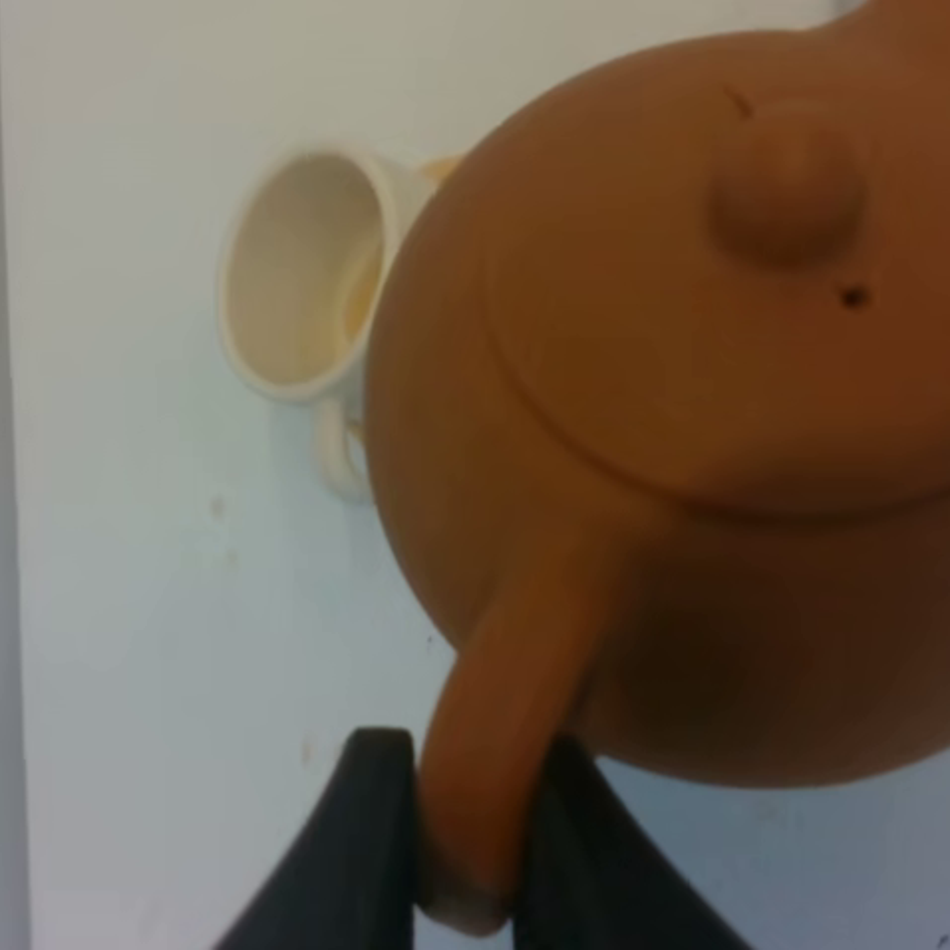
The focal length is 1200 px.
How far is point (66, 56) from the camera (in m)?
0.389
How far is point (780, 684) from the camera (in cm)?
12.1
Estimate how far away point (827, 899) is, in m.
0.204
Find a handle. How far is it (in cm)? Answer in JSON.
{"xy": [338, 468], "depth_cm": 24.3}
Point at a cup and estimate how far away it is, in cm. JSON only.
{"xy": [324, 223], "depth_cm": 26.8}
